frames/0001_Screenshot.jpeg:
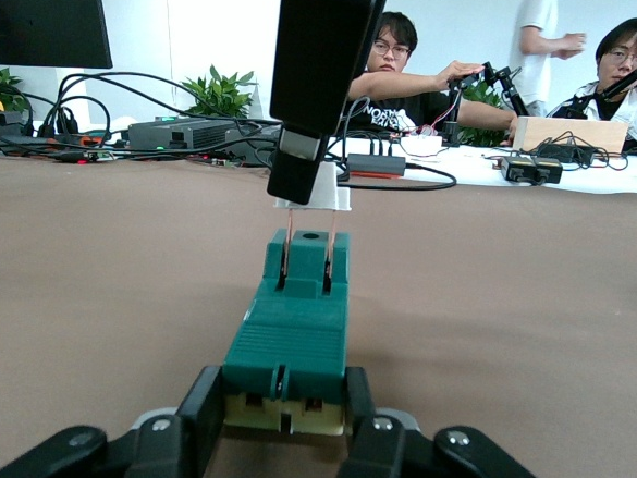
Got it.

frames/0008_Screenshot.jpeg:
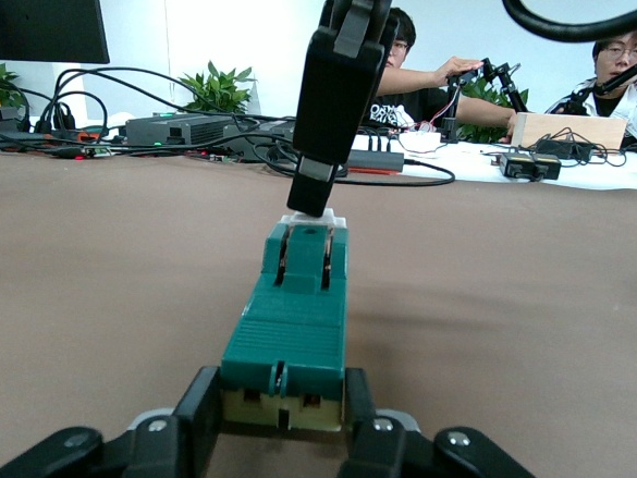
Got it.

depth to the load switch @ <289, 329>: 16.6 cm
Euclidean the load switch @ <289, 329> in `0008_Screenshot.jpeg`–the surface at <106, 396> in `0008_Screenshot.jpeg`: 7.8 cm
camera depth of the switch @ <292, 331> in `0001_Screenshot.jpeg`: 16.7 cm
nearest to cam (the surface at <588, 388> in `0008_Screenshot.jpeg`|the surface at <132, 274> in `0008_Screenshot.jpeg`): the surface at <588, 388> in `0008_Screenshot.jpeg`
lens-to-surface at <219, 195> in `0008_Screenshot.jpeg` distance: 48.2 cm
